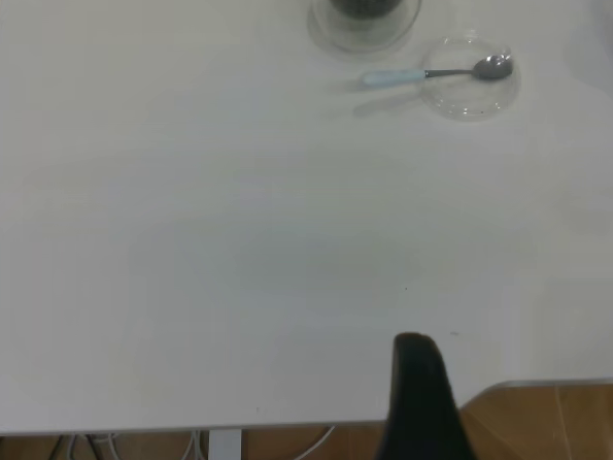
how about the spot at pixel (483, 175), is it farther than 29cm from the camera yes
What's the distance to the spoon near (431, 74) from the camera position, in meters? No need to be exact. ~0.57m
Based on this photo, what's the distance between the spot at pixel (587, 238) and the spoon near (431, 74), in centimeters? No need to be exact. ~20cm
